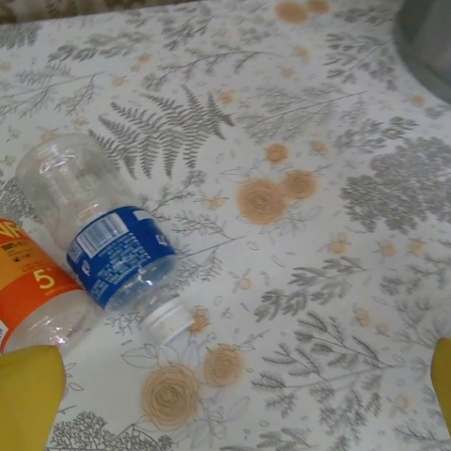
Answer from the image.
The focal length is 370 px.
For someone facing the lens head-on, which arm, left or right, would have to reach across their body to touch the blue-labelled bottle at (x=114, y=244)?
left

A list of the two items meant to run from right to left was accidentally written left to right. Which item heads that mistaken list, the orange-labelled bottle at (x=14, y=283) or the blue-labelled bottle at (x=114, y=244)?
the orange-labelled bottle

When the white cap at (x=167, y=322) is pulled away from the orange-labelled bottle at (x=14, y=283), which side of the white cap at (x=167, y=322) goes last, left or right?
left

